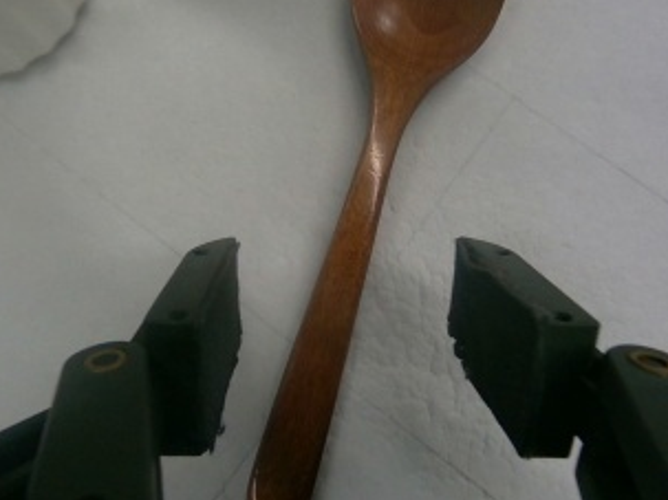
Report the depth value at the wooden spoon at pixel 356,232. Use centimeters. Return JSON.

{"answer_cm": 12.7}

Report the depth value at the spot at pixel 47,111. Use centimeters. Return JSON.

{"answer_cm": 13.3}

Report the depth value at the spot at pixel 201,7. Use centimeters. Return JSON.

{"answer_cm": 13.8}

